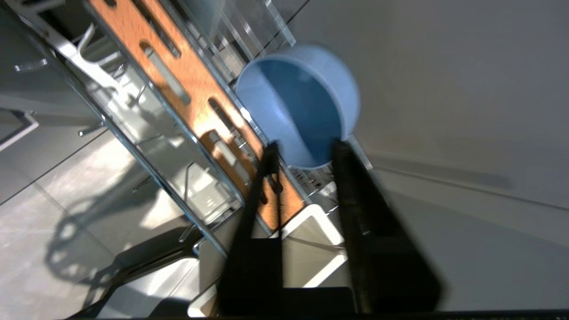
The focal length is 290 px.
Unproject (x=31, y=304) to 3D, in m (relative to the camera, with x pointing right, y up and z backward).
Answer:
(-0.635, -0.354, -0.722)

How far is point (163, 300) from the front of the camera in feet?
1.913

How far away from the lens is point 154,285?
0.575 m

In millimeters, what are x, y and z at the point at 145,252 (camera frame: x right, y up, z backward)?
(-379, -243, -783)

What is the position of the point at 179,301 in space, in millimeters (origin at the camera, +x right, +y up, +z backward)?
(-216, -284, -592)

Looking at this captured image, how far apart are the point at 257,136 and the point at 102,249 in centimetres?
70.5

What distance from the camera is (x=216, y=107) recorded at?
27.0 centimetres

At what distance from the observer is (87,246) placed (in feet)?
2.436

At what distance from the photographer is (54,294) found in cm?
73.3

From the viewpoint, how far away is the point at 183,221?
0.816 m

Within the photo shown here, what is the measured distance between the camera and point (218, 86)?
0.260m

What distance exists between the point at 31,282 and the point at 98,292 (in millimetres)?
151

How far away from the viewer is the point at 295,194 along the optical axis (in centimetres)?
29.2

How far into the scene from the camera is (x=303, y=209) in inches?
11.43
